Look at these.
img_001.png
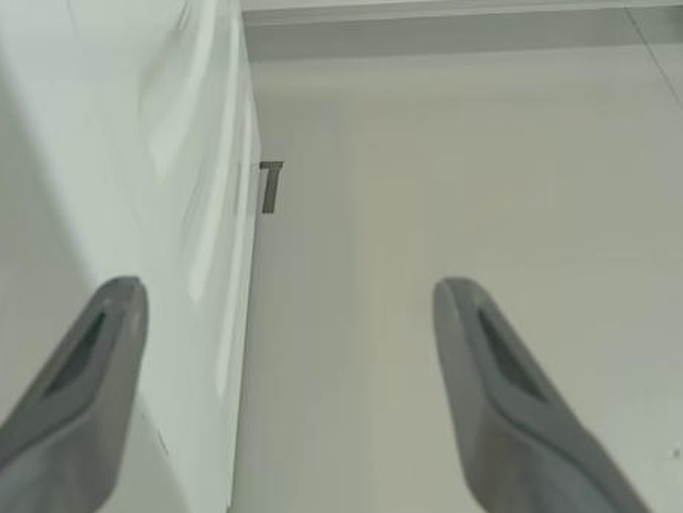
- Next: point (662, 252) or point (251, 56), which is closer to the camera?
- point (662, 252)
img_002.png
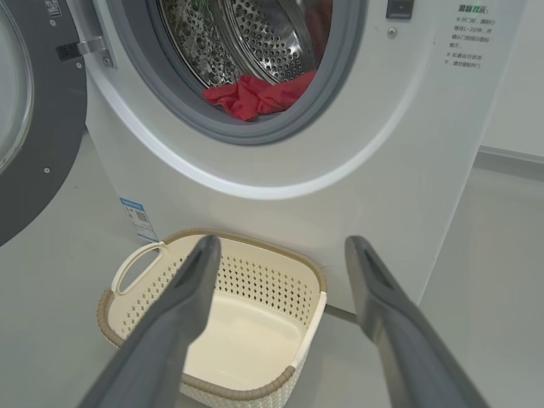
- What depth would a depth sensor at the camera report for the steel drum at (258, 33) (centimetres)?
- 75.3 centimetres
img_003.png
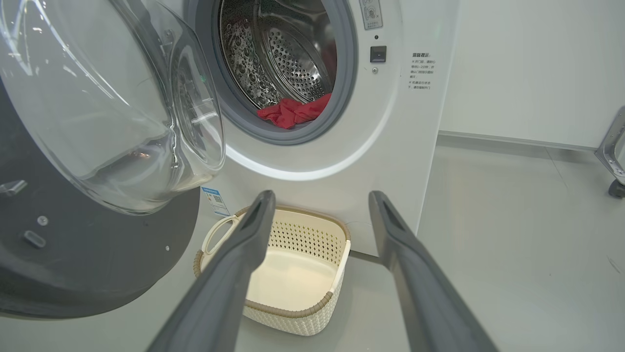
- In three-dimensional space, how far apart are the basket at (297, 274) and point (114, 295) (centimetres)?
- 42.1 centimetres
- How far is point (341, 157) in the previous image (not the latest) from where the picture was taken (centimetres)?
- 40.2 centimetres
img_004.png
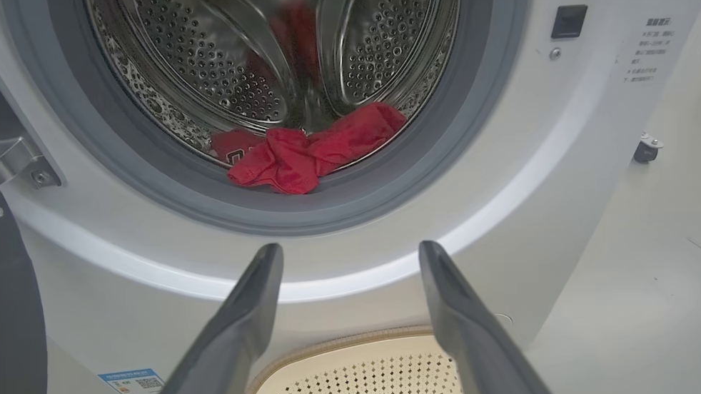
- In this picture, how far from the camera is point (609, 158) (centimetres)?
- 29.7 centimetres
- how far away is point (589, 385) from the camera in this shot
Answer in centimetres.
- 52.8 centimetres
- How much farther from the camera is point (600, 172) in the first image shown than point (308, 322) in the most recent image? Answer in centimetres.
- 36.3 centimetres
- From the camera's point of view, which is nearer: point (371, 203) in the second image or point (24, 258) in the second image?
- point (371, 203) in the second image
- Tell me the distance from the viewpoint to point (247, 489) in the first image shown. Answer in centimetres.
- 51.4 centimetres
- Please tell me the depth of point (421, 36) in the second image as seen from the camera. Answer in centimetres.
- 30.3 centimetres
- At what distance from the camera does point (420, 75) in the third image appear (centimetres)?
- 32.0 centimetres
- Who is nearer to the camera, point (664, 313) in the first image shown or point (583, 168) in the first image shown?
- point (664, 313) in the first image shown
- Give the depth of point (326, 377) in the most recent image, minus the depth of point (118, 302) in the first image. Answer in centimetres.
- 33.5 centimetres
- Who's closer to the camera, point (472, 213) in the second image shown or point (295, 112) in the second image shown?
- point (295, 112) in the second image shown
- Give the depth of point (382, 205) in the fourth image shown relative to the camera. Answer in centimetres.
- 32.7 centimetres
